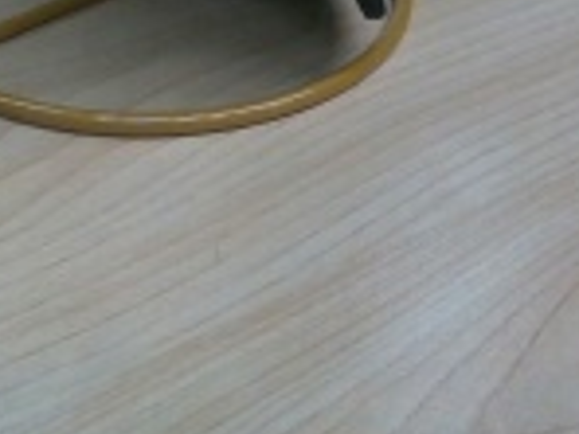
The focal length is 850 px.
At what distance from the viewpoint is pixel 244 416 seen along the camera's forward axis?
151mm

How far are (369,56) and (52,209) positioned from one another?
9.7cm

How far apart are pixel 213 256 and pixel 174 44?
8.0 cm

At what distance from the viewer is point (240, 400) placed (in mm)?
153

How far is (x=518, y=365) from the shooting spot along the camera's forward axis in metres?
0.165

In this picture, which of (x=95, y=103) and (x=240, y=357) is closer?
(x=240, y=357)

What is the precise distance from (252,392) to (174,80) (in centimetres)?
9.9

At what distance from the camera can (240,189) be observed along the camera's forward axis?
0.194 metres

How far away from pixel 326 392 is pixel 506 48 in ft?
0.430

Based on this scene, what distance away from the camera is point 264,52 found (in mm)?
234

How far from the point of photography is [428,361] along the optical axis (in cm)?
16.3

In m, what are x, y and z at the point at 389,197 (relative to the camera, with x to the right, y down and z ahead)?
(0.022, -0.004, 0.196)

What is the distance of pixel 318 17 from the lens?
250mm

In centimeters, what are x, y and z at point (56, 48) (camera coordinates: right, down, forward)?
(-6.4, -4.6, 22.8)

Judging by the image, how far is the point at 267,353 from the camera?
161 millimetres

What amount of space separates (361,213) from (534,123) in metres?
0.059

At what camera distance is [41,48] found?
227 millimetres

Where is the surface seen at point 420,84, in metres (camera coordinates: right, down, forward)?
(0.034, -0.035, 0.229)
